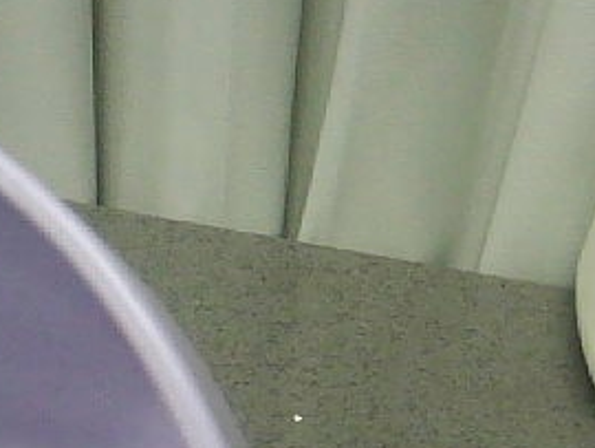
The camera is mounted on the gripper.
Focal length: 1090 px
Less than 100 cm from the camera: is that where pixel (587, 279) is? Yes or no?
Yes
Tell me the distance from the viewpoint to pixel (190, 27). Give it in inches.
Depth: 27.4 in.
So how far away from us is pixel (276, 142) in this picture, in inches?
About 28.4 in from the camera.
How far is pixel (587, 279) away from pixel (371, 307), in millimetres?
approx 135 mm
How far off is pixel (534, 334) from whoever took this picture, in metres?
Close to 0.687 m.
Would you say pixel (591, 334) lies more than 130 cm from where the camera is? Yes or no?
No
